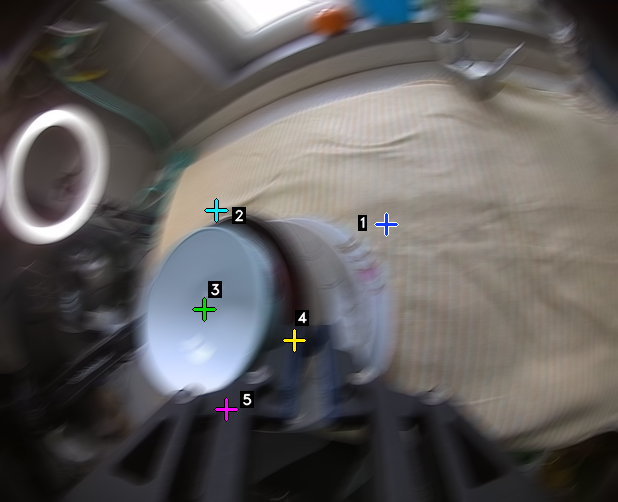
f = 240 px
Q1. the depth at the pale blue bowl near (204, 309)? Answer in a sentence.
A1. Looking through the camera, the pale blue bowl near (204, 309) is about 15.6 cm away.

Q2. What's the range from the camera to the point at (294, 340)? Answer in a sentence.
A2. The z-distance from the camera to the point at (294, 340) is 10.6 cm.

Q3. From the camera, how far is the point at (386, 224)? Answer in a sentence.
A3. The image puts the point at (386, 224) at a depth of 21.6 cm.

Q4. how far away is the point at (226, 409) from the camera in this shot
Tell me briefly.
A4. The depth of the point at (226, 409) is 6.0 cm.

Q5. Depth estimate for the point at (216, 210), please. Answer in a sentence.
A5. The range from the camera to the point at (216, 210) is 34.3 cm.

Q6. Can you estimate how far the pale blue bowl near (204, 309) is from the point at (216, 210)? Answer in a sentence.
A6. The real-world distance between the point at (216, 210) and the pale blue bowl near (204, 309) is approximately 23.2 cm.

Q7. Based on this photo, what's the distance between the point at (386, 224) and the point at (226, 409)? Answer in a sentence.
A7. The vector from the point at (386, 224) to the point at (226, 409) has a length of 20.2 cm.

